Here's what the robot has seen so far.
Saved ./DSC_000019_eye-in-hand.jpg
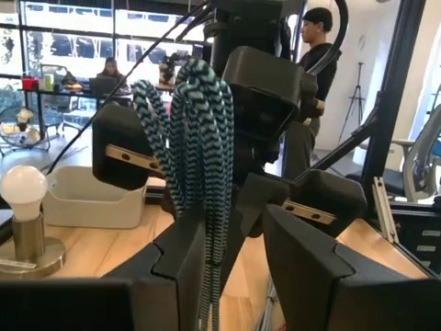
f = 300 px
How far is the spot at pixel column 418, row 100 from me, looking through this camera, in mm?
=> About 3952mm.
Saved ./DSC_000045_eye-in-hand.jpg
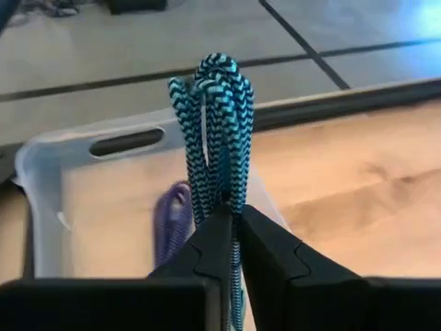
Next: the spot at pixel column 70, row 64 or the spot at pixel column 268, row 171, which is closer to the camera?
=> The spot at pixel column 268, row 171 is nearer the lens.
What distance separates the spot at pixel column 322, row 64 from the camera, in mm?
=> Roughly 2062mm.
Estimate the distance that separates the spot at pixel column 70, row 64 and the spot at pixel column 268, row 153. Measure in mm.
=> About 2006mm.
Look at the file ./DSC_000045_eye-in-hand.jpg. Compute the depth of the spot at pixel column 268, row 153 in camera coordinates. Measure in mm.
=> Its depth is about 308mm.
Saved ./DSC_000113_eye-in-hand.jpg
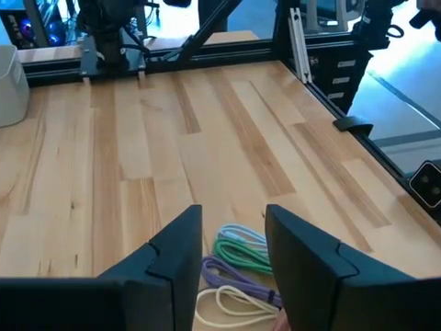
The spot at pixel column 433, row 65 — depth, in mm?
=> Estimated at 2520mm.
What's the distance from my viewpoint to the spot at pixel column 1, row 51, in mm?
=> Close to 501mm.
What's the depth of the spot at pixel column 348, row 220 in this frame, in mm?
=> Maybe 360mm.
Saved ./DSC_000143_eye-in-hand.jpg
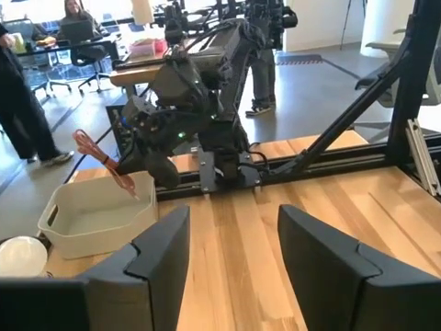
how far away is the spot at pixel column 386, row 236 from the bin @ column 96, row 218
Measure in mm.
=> I get 534mm.
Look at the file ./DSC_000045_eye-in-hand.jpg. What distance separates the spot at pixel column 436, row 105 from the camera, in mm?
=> About 385mm.
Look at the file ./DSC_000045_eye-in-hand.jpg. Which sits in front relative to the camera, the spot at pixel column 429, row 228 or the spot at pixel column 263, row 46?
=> I'd say the spot at pixel column 429, row 228.
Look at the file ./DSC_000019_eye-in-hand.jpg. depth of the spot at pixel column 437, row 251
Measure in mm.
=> It's roughly 741mm from the lens.
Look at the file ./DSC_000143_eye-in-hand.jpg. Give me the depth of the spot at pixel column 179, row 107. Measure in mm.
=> The spot at pixel column 179, row 107 sits about 428mm away.
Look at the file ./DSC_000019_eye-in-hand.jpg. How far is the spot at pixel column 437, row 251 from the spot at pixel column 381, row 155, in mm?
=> Estimated: 298mm.
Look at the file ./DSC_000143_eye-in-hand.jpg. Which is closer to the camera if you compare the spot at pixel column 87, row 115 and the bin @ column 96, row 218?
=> Closer: the bin @ column 96, row 218
